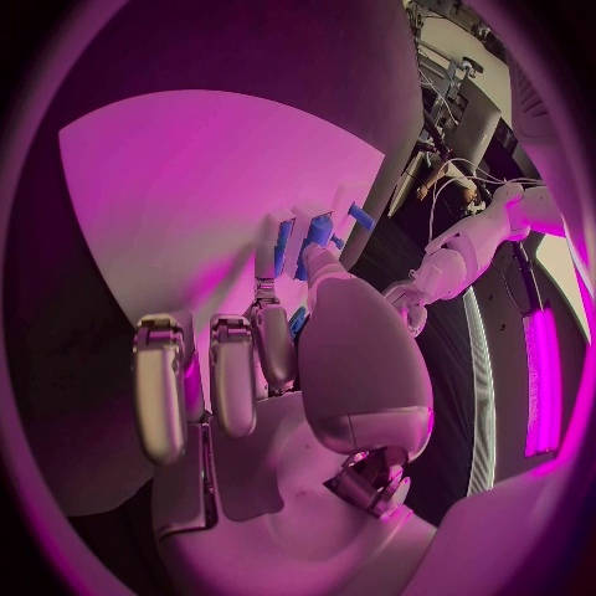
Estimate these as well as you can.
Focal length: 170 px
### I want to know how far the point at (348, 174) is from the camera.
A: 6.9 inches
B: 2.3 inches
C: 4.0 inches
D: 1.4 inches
A

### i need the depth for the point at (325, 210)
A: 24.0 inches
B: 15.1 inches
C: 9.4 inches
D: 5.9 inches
D

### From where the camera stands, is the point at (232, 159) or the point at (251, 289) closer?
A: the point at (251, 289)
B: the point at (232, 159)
B

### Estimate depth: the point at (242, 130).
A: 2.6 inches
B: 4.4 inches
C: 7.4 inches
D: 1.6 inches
A

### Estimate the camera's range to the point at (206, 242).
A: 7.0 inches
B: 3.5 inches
B

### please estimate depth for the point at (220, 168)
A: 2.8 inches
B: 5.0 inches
A

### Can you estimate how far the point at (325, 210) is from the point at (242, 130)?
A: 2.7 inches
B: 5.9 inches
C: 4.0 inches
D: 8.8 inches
C

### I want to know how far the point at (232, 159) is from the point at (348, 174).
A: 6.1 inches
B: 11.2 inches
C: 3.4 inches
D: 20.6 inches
A

